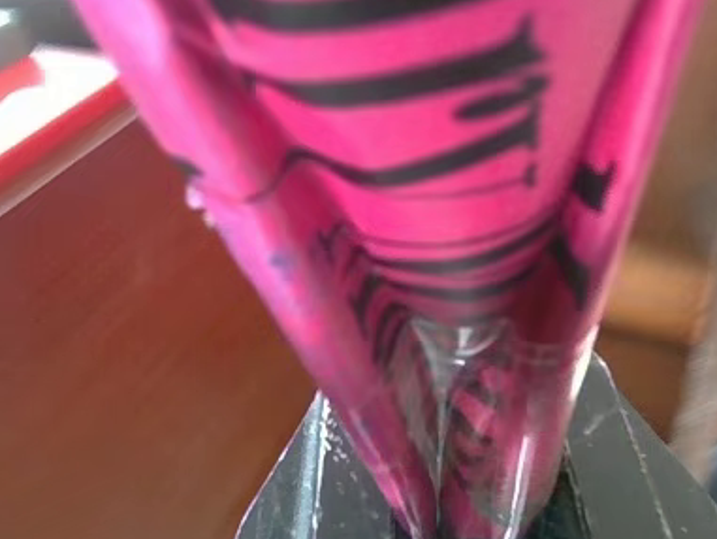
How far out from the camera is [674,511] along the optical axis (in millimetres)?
62

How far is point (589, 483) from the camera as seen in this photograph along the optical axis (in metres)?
0.063

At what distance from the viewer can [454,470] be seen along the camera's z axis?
0.062 meters

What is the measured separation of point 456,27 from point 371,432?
0.031m

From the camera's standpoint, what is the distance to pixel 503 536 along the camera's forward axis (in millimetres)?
64

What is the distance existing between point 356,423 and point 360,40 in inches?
1.14

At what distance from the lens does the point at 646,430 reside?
7.0 centimetres

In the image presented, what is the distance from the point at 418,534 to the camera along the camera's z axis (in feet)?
0.213

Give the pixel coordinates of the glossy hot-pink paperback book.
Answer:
(414, 142)

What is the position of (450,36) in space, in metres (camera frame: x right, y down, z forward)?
(0.005, -0.013, 0.042)

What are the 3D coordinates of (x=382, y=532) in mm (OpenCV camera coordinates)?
(2, 22, 62)

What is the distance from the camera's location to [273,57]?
44mm

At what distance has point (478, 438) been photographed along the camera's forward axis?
0.059 metres
